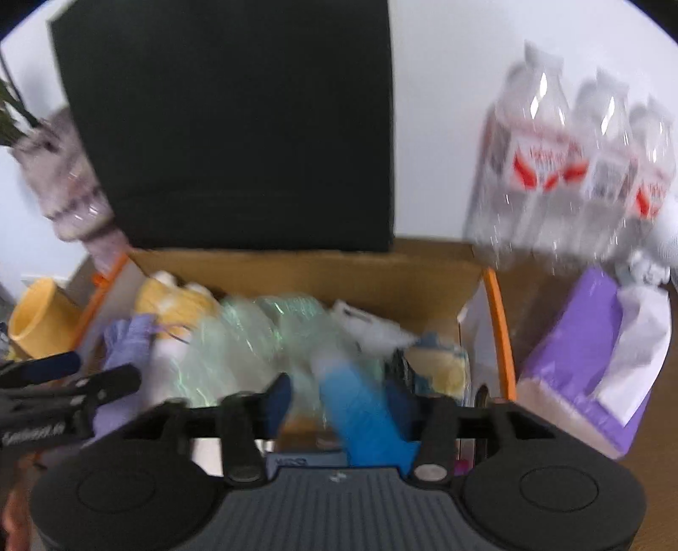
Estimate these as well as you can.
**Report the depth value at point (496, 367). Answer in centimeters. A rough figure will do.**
Close to 17 cm.

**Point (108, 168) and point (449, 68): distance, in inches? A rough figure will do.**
Around 11 in.

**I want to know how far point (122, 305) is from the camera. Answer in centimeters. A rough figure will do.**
25 cm or so.

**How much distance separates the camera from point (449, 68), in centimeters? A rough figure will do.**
Estimated at 19 cm.

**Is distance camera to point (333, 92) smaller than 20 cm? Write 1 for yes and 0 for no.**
1

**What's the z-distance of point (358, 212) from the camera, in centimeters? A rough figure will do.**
19 cm.

